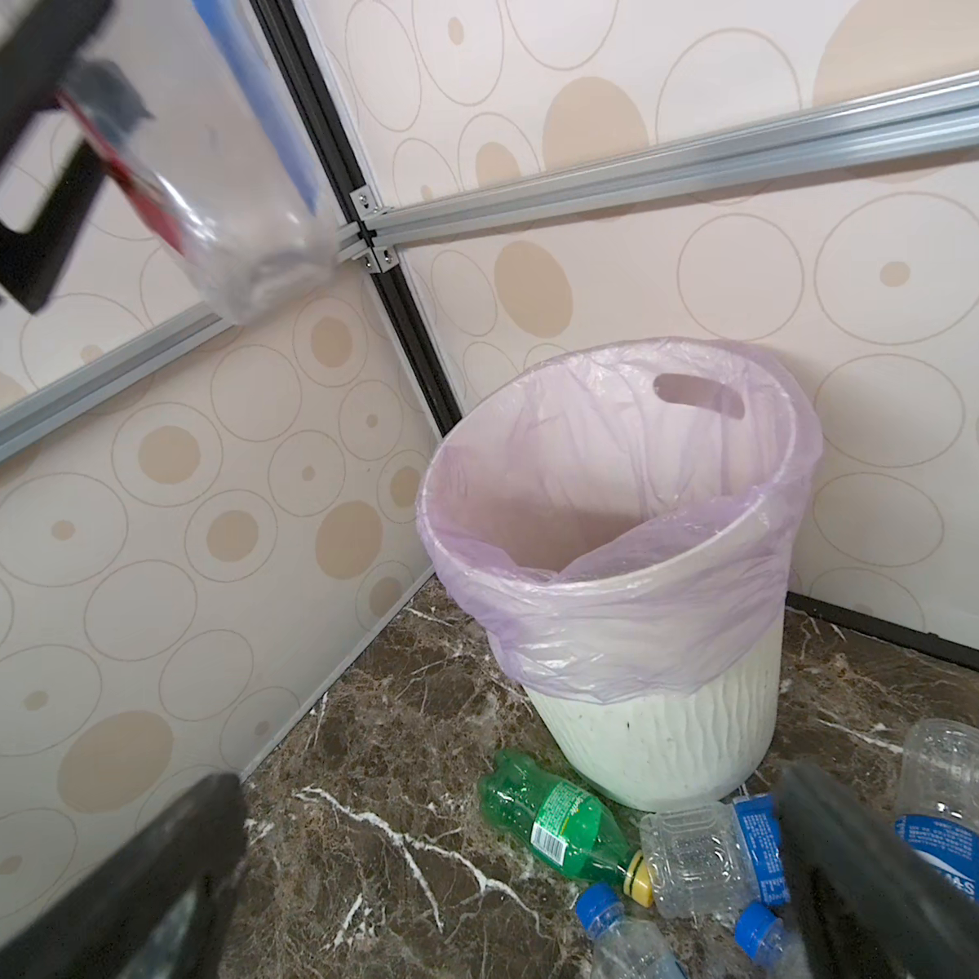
If you number the objects in this photo along a horizontal line so that the green plastic bottle at pixel (536, 807) gets a smaller number than the blue-capped bottle at pixel (954, 786), do you start counting from the left or right? Left.
After a horizontal flip of the image, would the green plastic bottle at pixel (536, 807) sit on the left side of the blue-capped bottle at pixel (954, 786)? No.
